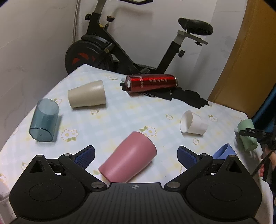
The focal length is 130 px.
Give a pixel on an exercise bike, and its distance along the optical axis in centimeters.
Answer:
[107,48], 78.1 centimeters

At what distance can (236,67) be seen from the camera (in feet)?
1.315

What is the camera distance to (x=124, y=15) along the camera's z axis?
0.827 meters

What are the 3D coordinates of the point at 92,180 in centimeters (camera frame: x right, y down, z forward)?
(-2.5, 3.6, 6.3)

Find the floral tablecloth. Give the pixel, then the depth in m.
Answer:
(121,117), 0.361 m

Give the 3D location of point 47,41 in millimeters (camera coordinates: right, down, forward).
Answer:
(-690, -577, 684)

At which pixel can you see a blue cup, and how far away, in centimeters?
(224, 152), 25.1 centimeters

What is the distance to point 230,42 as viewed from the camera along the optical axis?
1.412ft

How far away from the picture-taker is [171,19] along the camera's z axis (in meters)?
0.783

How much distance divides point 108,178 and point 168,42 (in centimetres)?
107.1

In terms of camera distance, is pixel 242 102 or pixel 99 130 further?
pixel 242 102

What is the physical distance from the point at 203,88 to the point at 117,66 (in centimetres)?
63.7

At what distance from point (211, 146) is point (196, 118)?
0.357ft

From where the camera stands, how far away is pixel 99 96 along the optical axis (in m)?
0.337

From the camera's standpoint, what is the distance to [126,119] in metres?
0.360

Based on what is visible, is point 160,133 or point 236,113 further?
point 236,113

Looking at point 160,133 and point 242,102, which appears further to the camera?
point 242,102

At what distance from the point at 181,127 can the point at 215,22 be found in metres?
0.887

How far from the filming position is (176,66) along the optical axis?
1051 millimetres

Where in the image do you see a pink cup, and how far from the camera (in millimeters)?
[129,164], 214 millimeters

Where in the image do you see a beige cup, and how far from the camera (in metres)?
(87,95), 0.326 metres

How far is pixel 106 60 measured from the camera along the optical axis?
0.854 m

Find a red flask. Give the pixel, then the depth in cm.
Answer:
(150, 83), 42.5 cm
